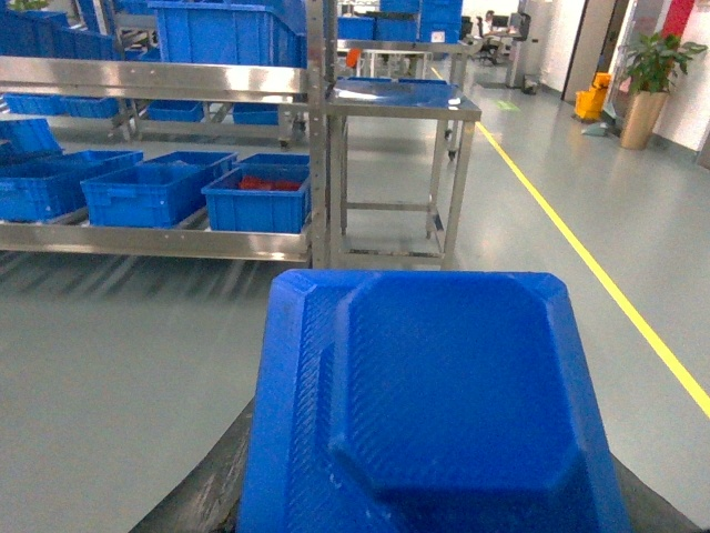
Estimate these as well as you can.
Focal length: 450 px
the surface at (67, 49)-the surface at (462, 278) closer to camera: The surface at (462, 278).
line length the surface at (462, 278) to the surface at (46, 146): 2.76 m.
closer to viewer the surface at (154, 187) vs the surface at (46, 146): The surface at (154, 187).
nearer the camera, the surface at (212, 86) or the surface at (123, 173): The surface at (212, 86).
dist the surface at (212, 86) to the surface at (67, 49): 0.88 m.
